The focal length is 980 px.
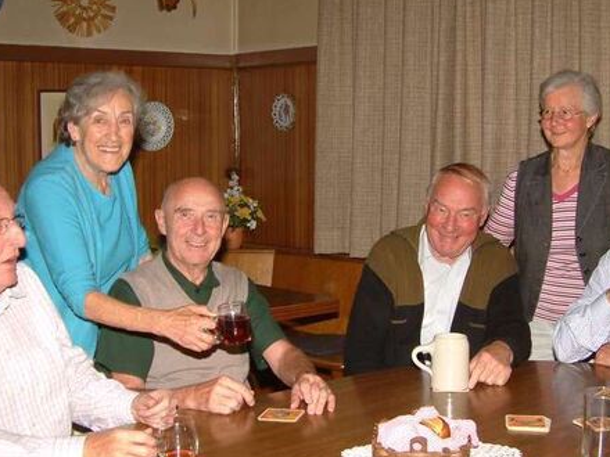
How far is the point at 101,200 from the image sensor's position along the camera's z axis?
3.34 meters

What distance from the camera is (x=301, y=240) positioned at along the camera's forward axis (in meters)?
6.73

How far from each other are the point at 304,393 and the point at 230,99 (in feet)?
15.6

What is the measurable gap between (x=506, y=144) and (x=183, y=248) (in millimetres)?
2510

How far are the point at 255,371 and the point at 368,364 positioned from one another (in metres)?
1.84

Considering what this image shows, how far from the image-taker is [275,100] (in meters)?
6.82

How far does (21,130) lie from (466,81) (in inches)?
116

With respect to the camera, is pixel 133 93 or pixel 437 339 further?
pixel 133 93

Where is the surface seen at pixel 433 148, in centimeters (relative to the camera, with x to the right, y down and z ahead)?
(72, -45, 551)

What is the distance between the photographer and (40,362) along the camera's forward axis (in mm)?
2575

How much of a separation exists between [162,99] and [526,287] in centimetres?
361

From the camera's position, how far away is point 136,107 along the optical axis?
3354 mm

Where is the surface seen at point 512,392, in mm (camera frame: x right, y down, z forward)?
(601, 476, 2835)

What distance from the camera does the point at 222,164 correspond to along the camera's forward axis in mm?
7248

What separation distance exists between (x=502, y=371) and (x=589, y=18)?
241 centimetres

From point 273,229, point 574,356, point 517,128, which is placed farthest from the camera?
point 273,229

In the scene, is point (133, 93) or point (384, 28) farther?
point (384, 28)

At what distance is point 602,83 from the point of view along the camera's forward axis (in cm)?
462

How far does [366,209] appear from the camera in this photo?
19.5 ft

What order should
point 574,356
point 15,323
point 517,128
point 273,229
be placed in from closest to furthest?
point 15,323
point 574,356
point 517,128
point 273,229

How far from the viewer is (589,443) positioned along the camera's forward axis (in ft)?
7.19

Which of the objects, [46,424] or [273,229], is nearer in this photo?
[46,424]

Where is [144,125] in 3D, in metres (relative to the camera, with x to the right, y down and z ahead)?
(-1.11, -0.72, 6.86)
